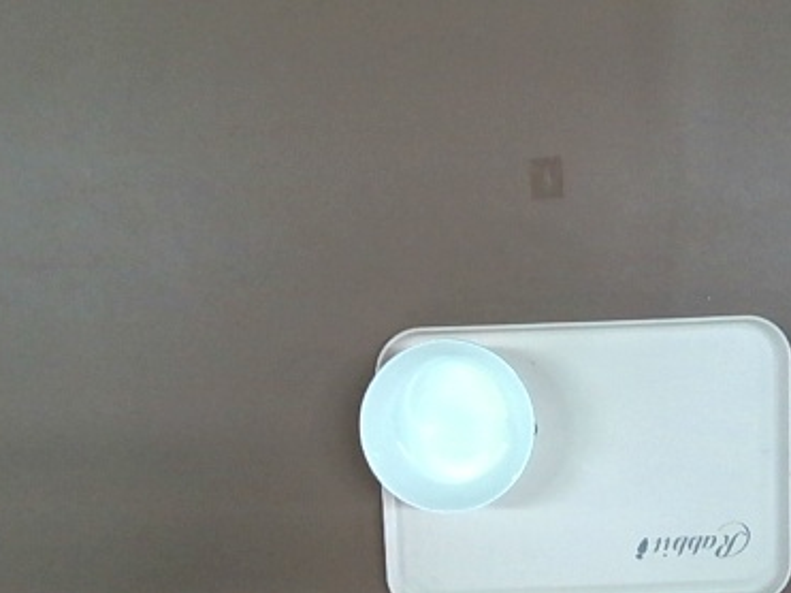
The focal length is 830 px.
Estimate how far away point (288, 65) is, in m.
0.593
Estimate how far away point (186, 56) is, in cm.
59.2
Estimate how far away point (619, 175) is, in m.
0.600
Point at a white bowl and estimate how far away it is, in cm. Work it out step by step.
Position in the image: (448, 417)
Edges: (361, 425), (534, 425)
Span in pixels = 534 − 361 = 173 px
Real span ≈ 12.0 cm
Distance from the camera = focal length × real span ÷ span in pixels = 830 × 12.0 ÷ 173 = 57.6 cm
